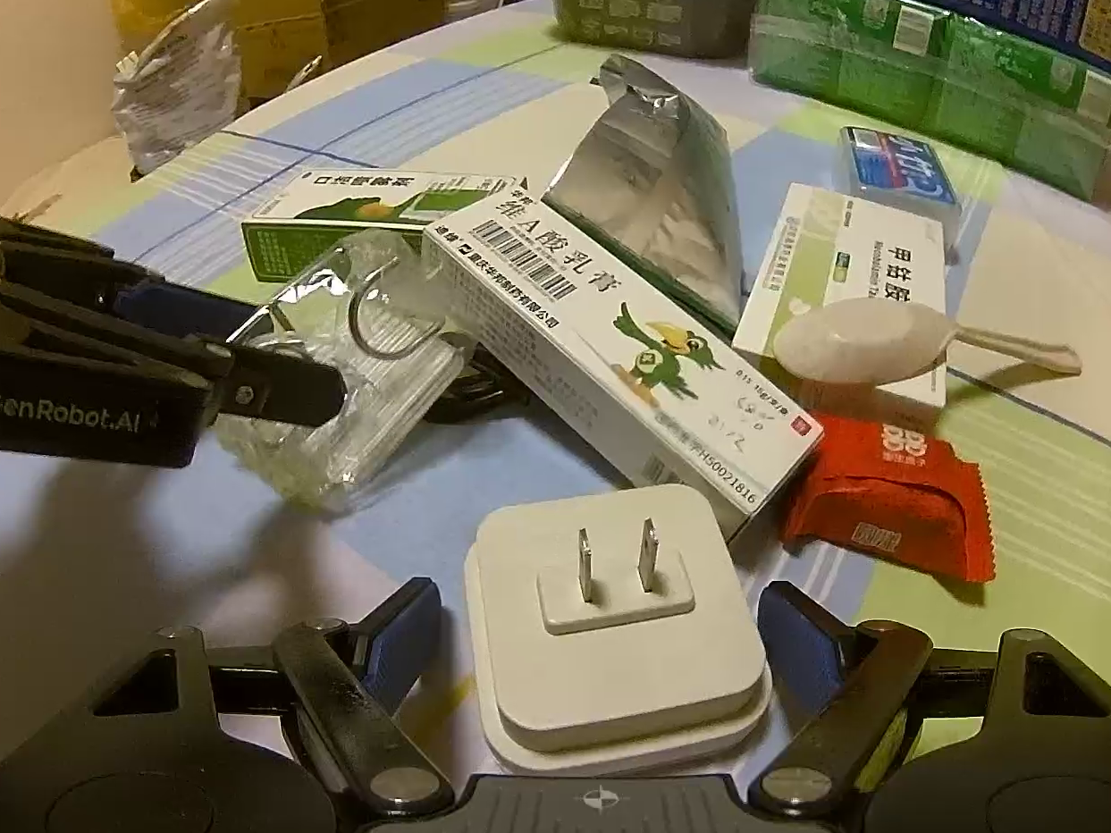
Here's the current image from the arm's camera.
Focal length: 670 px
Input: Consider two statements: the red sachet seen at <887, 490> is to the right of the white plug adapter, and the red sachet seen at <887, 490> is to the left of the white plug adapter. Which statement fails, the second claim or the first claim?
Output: the second claim
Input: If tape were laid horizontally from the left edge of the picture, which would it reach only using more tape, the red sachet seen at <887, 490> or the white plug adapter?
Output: the red sachet
